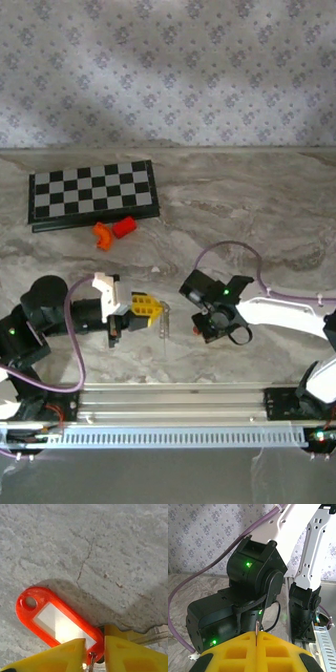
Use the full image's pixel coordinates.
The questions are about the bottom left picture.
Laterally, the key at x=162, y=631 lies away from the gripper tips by 3.2 cm right.
